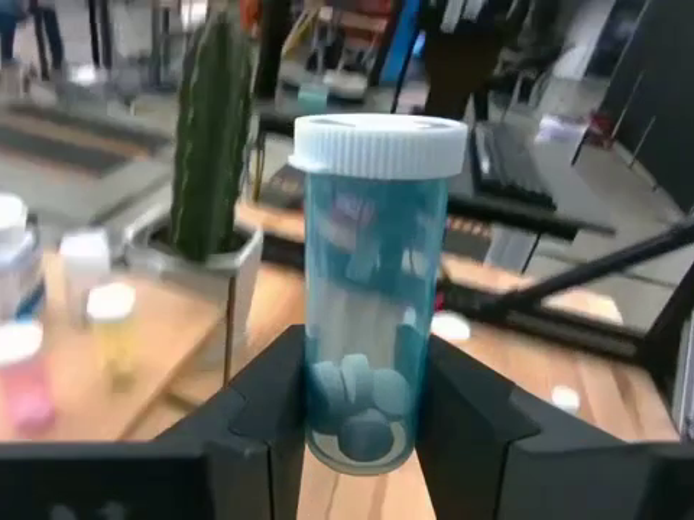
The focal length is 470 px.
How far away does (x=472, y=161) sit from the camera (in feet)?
3.474

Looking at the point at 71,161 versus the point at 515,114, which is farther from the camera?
the point at 515,114

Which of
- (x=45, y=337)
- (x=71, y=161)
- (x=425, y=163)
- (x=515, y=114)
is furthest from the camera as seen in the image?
(x=515, y=114)

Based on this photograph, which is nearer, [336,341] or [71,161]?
[336,341]

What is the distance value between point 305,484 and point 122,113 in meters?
3.879

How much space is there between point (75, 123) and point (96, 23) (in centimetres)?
101.6

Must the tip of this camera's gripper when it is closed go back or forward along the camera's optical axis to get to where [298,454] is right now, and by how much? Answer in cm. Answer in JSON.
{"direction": "back", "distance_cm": 2.6}

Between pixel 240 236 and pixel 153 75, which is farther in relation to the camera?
pixel 153 75

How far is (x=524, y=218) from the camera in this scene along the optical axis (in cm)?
91.6

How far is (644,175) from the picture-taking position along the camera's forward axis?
4333 mm

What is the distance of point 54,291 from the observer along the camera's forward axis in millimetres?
361

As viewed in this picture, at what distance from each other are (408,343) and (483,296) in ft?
2.104

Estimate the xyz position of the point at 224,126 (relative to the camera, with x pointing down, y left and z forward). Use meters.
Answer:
(-0.123, 0.113, 0.424)

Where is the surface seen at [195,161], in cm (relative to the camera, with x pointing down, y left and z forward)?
(-9.3, 14.2, 43.1)

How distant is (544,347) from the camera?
660 millimetres

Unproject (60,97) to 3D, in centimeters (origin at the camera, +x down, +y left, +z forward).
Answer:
(-132.5, 233.6, 363.5)

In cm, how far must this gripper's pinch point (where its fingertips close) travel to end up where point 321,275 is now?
3.6

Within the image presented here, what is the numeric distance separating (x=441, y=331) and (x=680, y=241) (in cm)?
30.0

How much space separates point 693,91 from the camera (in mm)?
3781

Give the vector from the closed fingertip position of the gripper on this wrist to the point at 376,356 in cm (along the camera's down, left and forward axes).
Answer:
(-0.4, -0.3, -2.9)

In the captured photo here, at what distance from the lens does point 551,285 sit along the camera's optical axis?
25.09 inches

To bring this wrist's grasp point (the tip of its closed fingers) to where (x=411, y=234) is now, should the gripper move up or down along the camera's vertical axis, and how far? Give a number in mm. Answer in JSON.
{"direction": "up", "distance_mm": 24}

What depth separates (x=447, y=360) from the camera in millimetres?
86

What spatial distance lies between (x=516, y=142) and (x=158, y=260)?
3.483 ft

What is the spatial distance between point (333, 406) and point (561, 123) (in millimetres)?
1722

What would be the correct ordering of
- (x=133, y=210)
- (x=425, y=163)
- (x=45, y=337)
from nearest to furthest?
1. (x=425, y=163)
2. (x=45, y=337)
3. (x=133, y=210)

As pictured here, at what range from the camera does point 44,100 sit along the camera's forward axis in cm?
352.4
